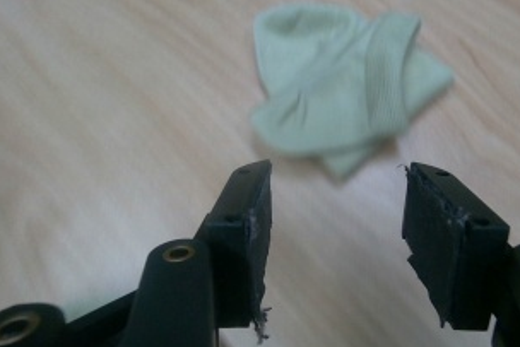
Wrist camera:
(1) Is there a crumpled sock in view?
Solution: yes
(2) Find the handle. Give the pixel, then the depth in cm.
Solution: not visible
